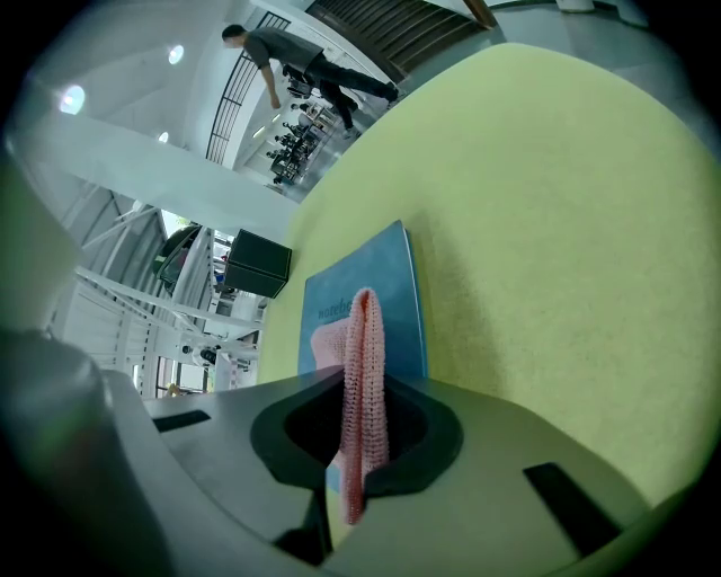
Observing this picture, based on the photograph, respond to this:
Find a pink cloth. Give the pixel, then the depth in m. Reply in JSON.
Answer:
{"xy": [363, 373], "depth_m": 0.088}

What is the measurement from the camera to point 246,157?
3.912 metres

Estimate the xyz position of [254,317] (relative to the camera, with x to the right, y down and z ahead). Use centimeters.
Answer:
(-58.1, 17.2, 81.8)

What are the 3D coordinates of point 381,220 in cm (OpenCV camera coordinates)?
(1.7, -6.0, 15.2)

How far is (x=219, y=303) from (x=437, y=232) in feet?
19.952

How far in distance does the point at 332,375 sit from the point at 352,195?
0.680ft

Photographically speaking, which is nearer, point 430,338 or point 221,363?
point 430,338

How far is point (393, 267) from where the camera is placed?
10.9cm

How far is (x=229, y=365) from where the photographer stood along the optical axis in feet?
4.938

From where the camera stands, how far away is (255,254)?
28.4cm

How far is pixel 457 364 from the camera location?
75 mm

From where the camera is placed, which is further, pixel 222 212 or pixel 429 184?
pixel 222 212

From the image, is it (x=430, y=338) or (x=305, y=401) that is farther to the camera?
(x=430, y=338)

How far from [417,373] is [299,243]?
12.35 inches

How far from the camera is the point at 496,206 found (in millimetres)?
78

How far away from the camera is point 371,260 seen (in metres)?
0.126

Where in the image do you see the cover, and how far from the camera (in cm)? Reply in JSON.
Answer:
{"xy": [389, 275], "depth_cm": 11.0}

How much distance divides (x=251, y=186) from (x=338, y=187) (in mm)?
790

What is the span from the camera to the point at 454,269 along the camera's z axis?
3.55 inches
